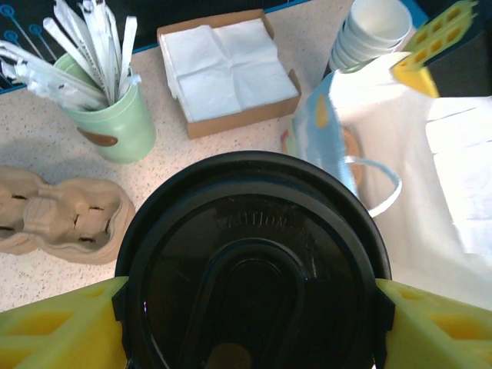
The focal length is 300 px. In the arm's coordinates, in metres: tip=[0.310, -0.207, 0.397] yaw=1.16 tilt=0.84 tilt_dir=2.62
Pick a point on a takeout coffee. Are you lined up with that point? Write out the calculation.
Takeout coffee: at (254, 269)
Going straight down, the gripper lands at: (250, 294)
Error right in the image ≈ -0.001 m
Error up in the image ≈ 0.006 m
Image right, in the arm's axes = (cos(yaw), sin(yaw)) = (cos(1.16), sin(1.16)) = (0.399, 0.917)
Image up, in the arm's axes = (-sin(yaw), cos(yaw)) = (-0.917, 0.399)
Move = error right × image right + error up × image up = -0.001 × (0.399, 0.917) + 0.006 × (-0.917, 0.399) = (-0.006, 0.001) m
New position = tip + move = (0.310, -0.207) + (-0.006, 0.001) = (0.304, -0.206) m
Length of the move = √((-0.006)² + 0.001²) = 0.006 m
Lined up (within 0.02 m)? 0.006 < 0.02, so yes
